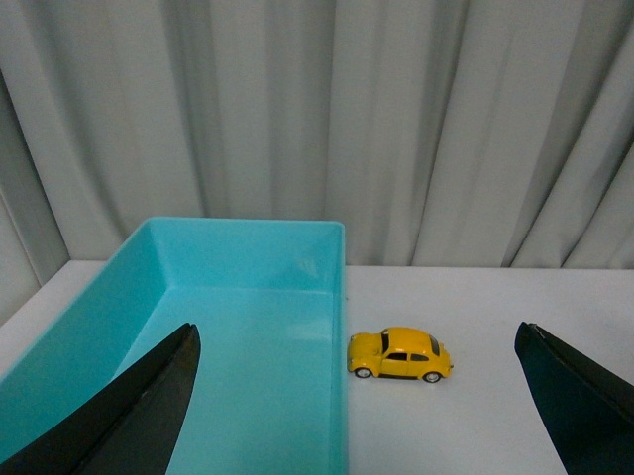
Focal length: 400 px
Operator: Give the depth of the whole yellow beetle toy at (399, 355) relative to the camera.
1) 842 millimetres
2) 385 millimetres
Robot: 2) 385 millimetres
Operator: Give the depth of the white desk at (495, 297) relative to the camera.
1) 281 millimetres
2) 518 millimetres
Robot: 2) 518 millimetres
Operator: Give the depth of the spot at pixel (314, 231) relative to the camera.
1) 729 millimetres
2) 469 millimetres
3) 301 millimetres
4) 1135 millimetres
Robot: 2) 469 millimetres
